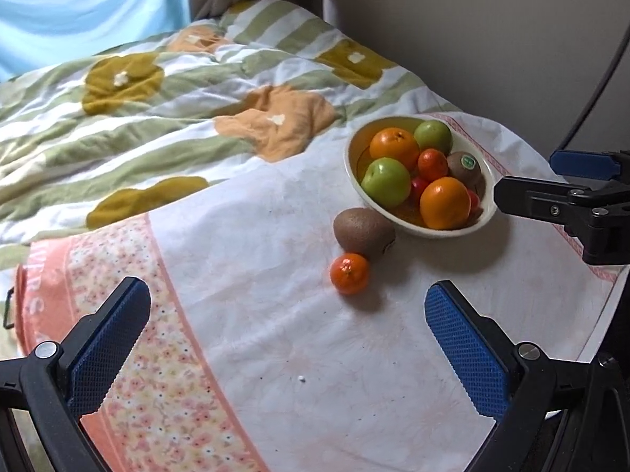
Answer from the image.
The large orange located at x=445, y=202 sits 302 mm from the camera.
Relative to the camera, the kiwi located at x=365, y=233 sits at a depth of 295 mm.
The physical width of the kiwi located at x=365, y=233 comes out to 61 mm.
